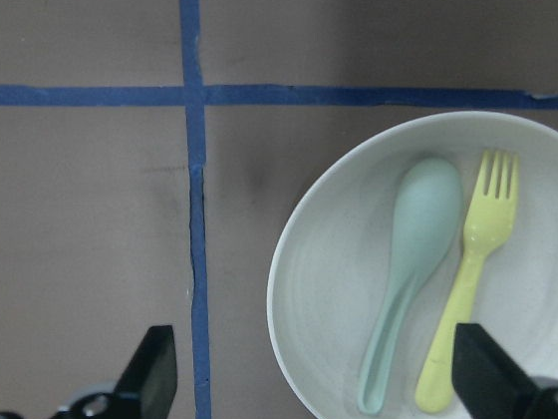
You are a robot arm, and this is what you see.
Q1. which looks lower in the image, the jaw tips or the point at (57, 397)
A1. The point at (57, 397).

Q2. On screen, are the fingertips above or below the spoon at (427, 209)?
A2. Below.

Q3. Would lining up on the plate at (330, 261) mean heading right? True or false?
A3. True.

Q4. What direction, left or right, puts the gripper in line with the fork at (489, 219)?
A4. Right.

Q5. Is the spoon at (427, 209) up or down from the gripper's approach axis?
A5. Up.

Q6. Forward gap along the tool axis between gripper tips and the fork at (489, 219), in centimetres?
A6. 9.3 cm.

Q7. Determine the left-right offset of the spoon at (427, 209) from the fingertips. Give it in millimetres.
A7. Right 63 mm.

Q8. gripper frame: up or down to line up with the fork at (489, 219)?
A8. Up.

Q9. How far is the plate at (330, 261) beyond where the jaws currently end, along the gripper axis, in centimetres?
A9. 11.1 cm.

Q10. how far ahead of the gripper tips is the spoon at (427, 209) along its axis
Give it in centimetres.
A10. 9.1 cm.

